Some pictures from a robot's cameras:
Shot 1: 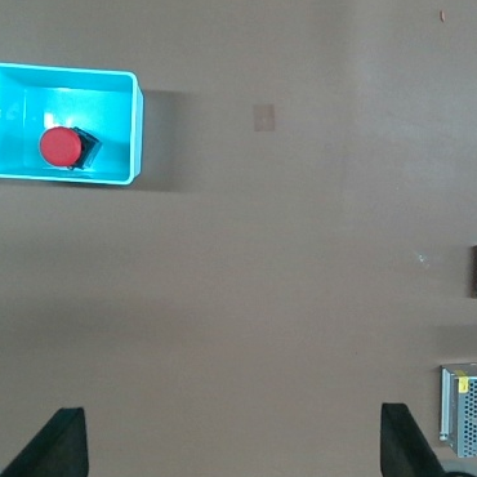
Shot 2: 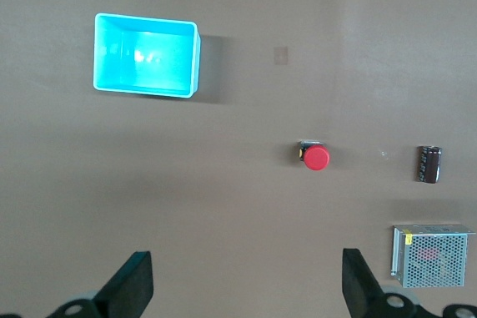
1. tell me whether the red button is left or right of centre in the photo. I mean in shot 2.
right
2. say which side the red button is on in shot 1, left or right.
left
